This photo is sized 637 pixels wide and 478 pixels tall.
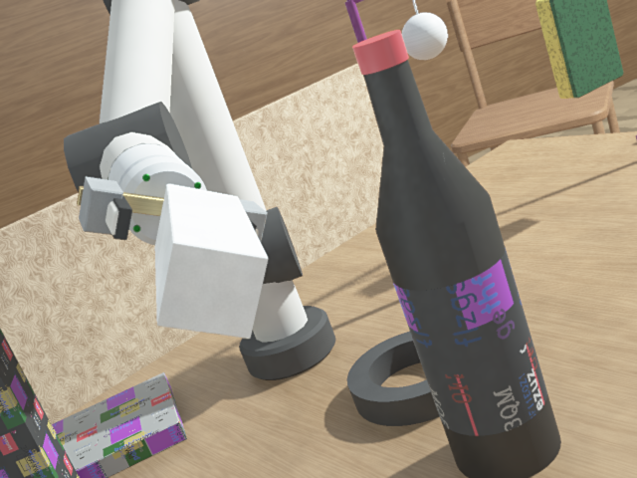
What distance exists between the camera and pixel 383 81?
0.460 metres

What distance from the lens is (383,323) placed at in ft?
2.668

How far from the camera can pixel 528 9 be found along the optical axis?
2394 mm

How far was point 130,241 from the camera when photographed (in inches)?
45.83

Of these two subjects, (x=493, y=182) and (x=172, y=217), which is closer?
(x=172, y=217)

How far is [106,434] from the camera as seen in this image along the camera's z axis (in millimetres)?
747

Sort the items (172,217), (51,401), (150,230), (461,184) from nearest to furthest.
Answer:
(172,217) < (461,184) < (150,230) < (51,401)

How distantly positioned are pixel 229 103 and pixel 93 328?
2298 mm

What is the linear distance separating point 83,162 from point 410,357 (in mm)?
332

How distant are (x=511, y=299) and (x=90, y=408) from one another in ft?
1.659

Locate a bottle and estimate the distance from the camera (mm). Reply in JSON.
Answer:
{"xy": [455, 283], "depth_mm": 474}

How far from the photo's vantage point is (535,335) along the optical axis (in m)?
0.686

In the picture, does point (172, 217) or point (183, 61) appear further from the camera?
point (183, 61)

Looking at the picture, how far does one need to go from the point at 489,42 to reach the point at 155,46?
1992 mm

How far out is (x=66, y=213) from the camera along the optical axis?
1.105 m

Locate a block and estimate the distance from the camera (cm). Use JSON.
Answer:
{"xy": [207, 264], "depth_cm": 35.7}

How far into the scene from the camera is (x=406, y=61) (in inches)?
18.25

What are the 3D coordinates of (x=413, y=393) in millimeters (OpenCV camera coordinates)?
(76, 123, 619)

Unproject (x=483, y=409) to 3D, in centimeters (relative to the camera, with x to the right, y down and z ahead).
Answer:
(10.7, 11.0, 50.3)
